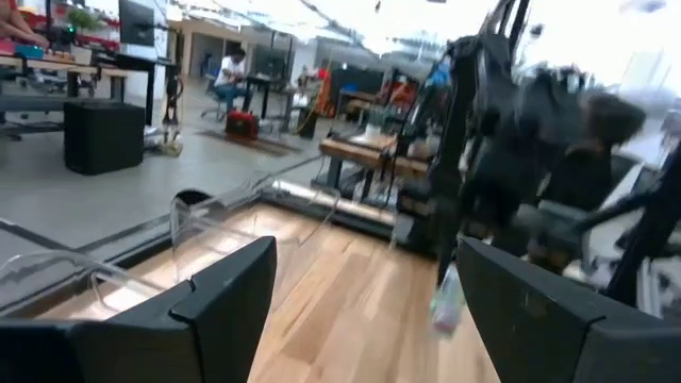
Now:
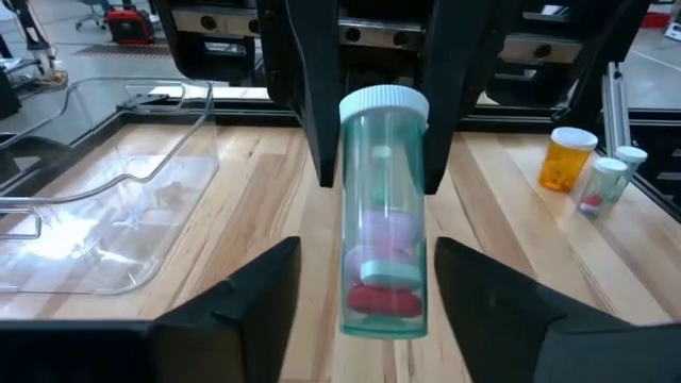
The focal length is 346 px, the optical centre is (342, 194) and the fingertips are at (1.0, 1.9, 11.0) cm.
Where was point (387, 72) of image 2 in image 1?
[486, 226]
